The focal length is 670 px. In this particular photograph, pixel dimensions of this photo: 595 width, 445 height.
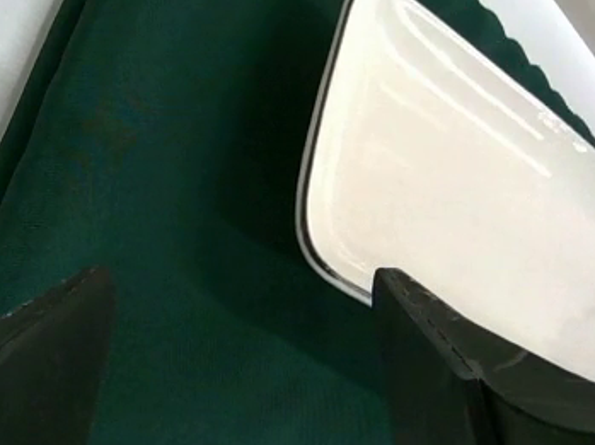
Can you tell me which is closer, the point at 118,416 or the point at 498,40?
the point at 118,416

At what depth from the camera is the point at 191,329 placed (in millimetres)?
240

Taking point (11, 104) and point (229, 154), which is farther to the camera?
point (229, 154)

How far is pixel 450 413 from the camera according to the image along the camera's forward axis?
9.4 centimetres

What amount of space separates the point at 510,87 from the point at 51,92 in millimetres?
232

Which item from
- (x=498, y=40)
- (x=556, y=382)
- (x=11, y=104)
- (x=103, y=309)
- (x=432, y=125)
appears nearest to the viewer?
(x=556, y=382)

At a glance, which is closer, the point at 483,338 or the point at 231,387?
the point at 483,338

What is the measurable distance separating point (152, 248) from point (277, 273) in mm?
61

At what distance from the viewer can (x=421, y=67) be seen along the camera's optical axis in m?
0.323

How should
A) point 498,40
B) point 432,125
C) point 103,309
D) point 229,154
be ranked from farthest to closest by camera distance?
point 498,40, point 432,125, point 229,154, point 103,309

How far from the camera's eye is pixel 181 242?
0.243 m

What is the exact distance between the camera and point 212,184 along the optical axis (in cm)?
25.8

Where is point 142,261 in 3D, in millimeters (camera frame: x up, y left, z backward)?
(-13, 53, -229)

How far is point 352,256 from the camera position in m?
0.272

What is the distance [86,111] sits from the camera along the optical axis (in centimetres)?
22.0

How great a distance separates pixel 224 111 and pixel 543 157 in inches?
7.67

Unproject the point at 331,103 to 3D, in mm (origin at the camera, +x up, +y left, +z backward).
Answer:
(47, -13, -261)

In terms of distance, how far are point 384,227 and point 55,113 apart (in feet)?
0.485

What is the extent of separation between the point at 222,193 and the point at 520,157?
0.184m

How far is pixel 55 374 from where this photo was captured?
111mm

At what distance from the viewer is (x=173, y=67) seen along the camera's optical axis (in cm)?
25.2

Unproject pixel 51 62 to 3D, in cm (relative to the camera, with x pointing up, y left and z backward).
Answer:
(5.3, 8.1, -21.6)

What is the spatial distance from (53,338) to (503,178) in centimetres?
29.0
